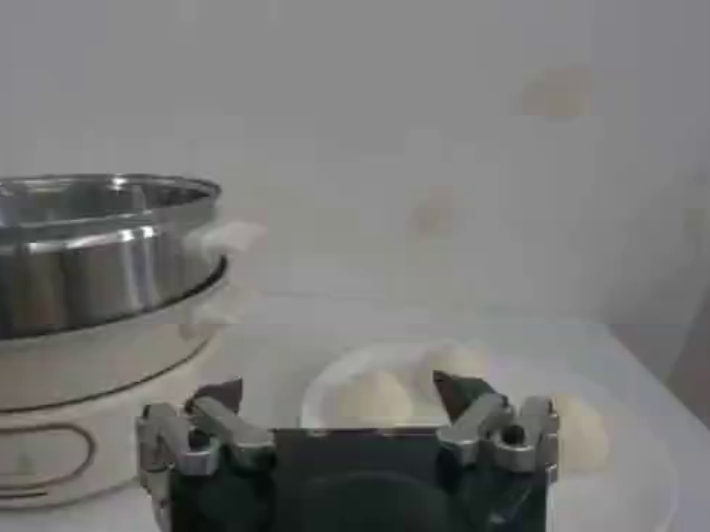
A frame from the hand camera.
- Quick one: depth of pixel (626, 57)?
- 65.0 cm.
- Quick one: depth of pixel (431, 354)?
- 54.9 cm.
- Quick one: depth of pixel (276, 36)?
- 68.3 cm.
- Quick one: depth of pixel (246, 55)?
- 69.6 cm.
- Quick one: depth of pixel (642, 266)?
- 72.9 cm.
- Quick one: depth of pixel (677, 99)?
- 66.1 cm.
